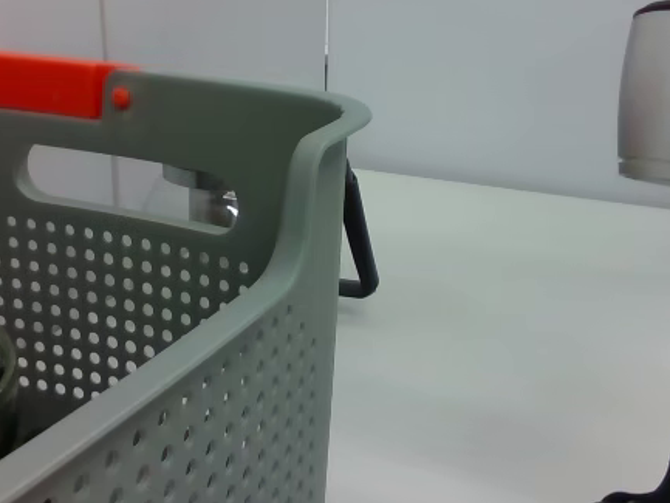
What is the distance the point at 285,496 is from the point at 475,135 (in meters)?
0.649

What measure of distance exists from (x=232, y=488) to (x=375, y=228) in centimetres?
52.3

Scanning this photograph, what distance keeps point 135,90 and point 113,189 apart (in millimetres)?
240

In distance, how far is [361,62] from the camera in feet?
3.066

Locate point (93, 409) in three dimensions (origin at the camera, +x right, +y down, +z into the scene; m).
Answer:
(-0.052, 0.034, 0.204)

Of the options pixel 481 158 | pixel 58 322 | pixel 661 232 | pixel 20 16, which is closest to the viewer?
pixel 58 322

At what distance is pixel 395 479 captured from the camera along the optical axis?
451 millimetres

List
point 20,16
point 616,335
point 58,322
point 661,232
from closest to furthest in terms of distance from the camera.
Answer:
point 58,322, point 20,16, point 616,335, point 661,232

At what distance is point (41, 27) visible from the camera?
0.535 metres

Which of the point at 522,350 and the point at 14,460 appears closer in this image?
the point at 14,460

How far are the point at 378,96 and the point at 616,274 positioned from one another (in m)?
0.335

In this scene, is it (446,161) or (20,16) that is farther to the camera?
(446,161)

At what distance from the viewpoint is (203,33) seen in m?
0.711

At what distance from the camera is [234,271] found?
391 millimetres

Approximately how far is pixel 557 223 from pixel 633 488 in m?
0.387

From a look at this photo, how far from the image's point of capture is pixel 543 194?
0.894 m

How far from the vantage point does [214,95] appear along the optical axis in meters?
0.371

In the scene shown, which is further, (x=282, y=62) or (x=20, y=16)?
(x=282, y=62)

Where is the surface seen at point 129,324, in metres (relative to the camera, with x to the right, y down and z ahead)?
(-0.092, 0.033, 0.422)

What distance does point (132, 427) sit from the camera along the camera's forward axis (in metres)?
0.219

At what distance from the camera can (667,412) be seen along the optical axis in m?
0.517

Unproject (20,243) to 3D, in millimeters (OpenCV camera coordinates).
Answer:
(-143, -4, 431)

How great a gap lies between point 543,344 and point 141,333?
0.277m
